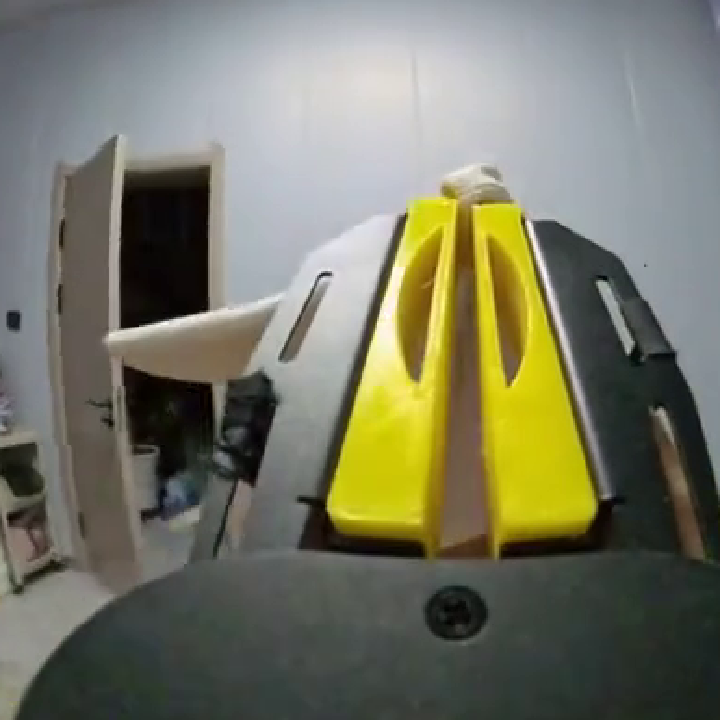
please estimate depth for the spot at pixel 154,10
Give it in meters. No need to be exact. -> Around 2.95 m.
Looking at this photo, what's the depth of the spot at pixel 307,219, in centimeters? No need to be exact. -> Around 279 cm.
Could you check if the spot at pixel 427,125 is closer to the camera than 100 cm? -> Nope.
